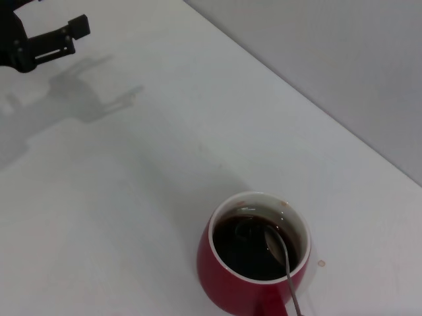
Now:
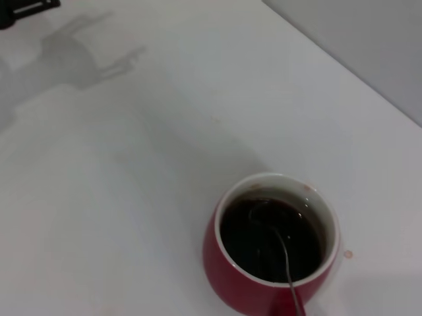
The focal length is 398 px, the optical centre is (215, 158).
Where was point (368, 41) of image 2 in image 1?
[334, 82]
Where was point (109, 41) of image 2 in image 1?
[110, 80]
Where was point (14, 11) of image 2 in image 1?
[35, 57]
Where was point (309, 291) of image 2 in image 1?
[288, 291]
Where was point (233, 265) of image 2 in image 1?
[226, 268]
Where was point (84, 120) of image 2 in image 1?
[89, 150]
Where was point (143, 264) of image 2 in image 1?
[144, 274]
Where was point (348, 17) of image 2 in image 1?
[316, 61]
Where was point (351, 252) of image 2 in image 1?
[323, 261]
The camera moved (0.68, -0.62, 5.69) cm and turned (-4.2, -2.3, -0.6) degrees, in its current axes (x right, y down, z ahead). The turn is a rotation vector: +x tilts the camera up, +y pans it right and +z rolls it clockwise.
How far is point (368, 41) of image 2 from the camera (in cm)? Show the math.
In image 1: (334, 82)
Lens distortion: small
Corrected for the turn = (334, 82) rotated by (4.2, 2.3, 0.6) degrees = (355, 51)
Shift in x = 355 − 368 = -13 px
Pixels from centre = 355 − 215 = 140 px
Depth = (focal length × move right − pixels from centre × move ahead) ÷ shift = (398 × 0.68 − 140 × 5.69) ÷ (-13) = (270.64 − 796.6) ÷ (-13) = -525.96 ÷ (-13) = 40.5 cm
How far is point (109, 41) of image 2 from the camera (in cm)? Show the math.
In image 1: (110, 80)
Lens distortion: small
Corrected for the turn = (110, 80) rotated by (4.2, 2.3, 0.6) degrees = (126, 49)
Shift in x = 126 − 109 = 17 px
Pixels from centre = 126 − 215 = -89 px
Depth = (focal length × move right − pixels from centre × move ahead) ÷ shift = (398 × 0.68 − (-89) × 5.69) ÷ 17 = (270.64 − (-506.41)) ÷ 17 = 777.05 ÷ 17 = 45.7 cm
